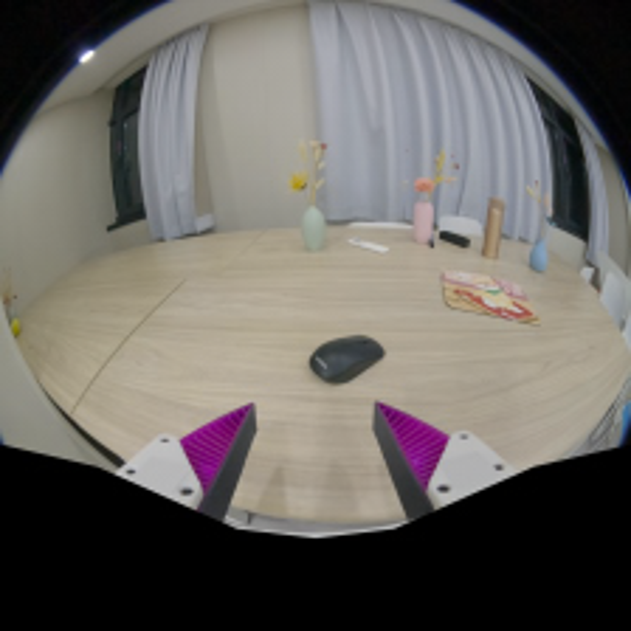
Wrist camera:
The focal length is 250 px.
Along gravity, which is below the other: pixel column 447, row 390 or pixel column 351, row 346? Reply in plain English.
Of pixel column 447, row 390 and pixel column 351, row 346, pixel column 447, row 390 is lower.

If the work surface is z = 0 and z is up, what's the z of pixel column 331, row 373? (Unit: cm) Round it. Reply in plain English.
Measured up from the work surface, pixel column 331, row 373 is at 2 centimeters.

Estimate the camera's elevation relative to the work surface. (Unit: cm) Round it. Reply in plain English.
The lens's height over the work surface is 24 centimeters.

